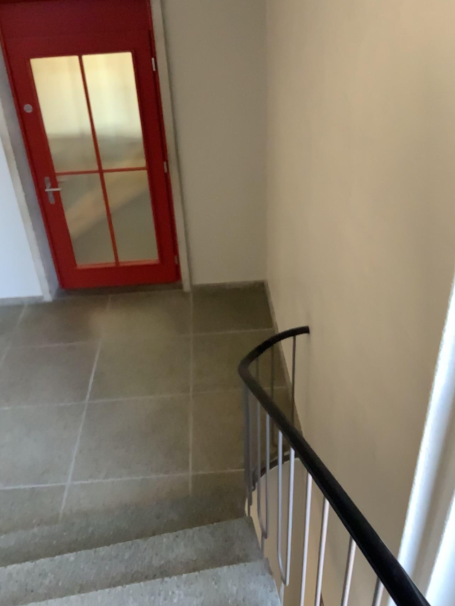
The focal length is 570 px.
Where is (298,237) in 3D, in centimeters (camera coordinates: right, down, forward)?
(40, -37, 318)

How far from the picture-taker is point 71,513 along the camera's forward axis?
313 centimetres

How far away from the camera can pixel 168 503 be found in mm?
3143

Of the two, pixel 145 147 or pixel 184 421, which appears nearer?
pixel 184 421

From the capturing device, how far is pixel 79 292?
4.97 meters

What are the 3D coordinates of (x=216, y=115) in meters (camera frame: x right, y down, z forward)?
(-0.08, -1.41, 4.22)

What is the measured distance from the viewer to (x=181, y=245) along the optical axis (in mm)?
4803

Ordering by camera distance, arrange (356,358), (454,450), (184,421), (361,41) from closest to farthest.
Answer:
(454,450) → (361,41) → (356,358) → (184,421)

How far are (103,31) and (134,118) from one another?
2.16ft

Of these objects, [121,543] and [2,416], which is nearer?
[121,543]

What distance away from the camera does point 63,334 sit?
180 inches

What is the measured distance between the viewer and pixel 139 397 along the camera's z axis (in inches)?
156

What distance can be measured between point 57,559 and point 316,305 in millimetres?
1743

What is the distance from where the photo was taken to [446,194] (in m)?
1.16

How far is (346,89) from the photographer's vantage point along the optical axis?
1920mm

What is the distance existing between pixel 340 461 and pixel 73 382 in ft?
7.59

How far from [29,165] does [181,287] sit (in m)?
1.60

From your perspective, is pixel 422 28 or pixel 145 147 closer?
pixel 422 28

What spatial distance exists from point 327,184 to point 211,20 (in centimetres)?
215

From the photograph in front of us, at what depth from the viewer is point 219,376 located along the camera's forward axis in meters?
4.10

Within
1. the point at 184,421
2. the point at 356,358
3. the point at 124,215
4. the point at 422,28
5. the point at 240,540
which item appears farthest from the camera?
the point at 124,215

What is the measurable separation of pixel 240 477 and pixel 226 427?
0.47m

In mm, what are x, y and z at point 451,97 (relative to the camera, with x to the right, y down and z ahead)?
(436, -401, 1095)
